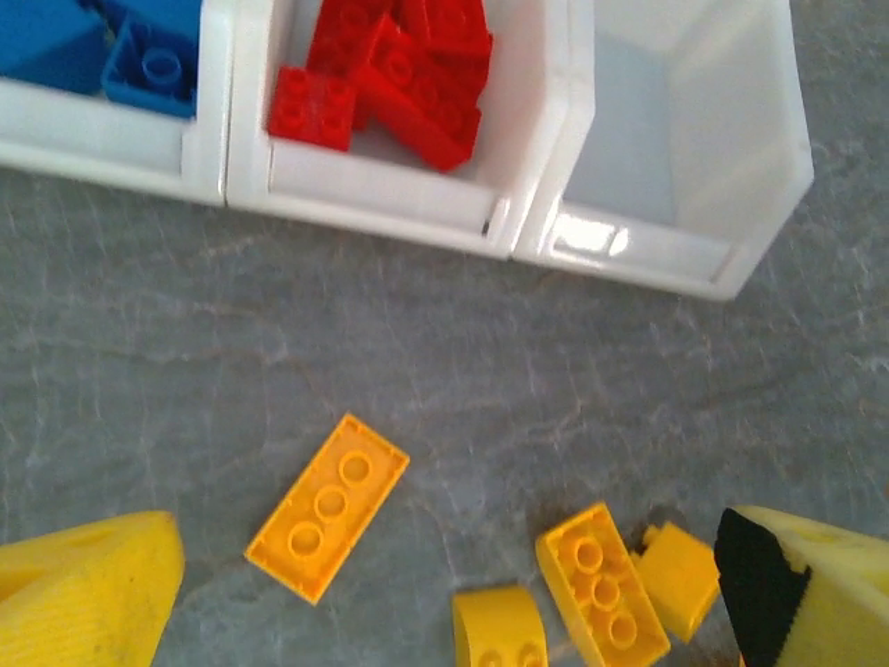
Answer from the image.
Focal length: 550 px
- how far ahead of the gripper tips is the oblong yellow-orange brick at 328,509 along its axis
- approx. 3.5 inches
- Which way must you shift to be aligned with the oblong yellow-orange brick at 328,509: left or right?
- left
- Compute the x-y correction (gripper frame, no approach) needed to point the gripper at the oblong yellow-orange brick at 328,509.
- left: 1.8 inches, then down: 3.1 inches
